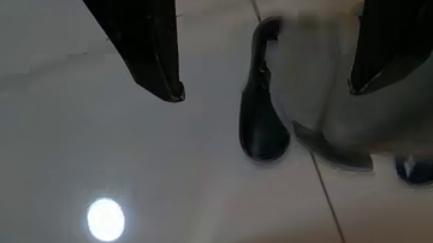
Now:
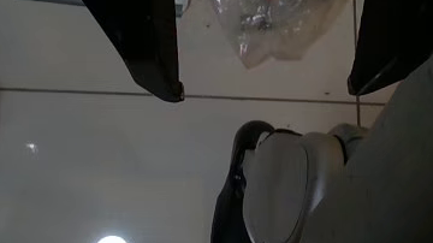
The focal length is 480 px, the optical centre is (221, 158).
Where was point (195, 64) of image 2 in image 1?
[84, 20]
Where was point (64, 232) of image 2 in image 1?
[31, 223]
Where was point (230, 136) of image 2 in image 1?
hidden
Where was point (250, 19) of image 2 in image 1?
out of view
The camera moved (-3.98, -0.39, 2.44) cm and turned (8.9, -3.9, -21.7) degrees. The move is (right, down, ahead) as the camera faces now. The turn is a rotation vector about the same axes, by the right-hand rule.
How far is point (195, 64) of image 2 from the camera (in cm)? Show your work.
In image 1: (84, 20)
Lens distortion: small
Without the rotation = (84, 20) rotated by (-8.9, 3.9, 21.7) degrees = (166, 65)
Shift in x = 166 - 195 = -29 px
Pixels from centre = 166 - 221 = -55 px
Depth = (focal length * move right - pixels from centre * move ahead) / shift = (480 * (-3.98) - (-55) * 2.44) / (-29) = (-1910.4 - (-134.2)) / (-29) = -1776.2 / (-29) = 61.2 cm
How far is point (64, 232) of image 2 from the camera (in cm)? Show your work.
In image 1: (31, 223)
Lens distortion: small
Without the rotation = (31, 223) rotated by (-8.9, 3.9, 21.7) degrees = (39, 227)
Shift in x = 39 - 64 = -25 px
Pixels from centre = 39 - 221 = -182 px
Depth = (focal length * move right - pixels from centre * move ahead) / shift = (480 * (-3.98) - (-182) * 2.44) / (-25) = (-1910.4 - (-444.08)) / (-25) = -1466.32 / (-25) = 58.7 cm
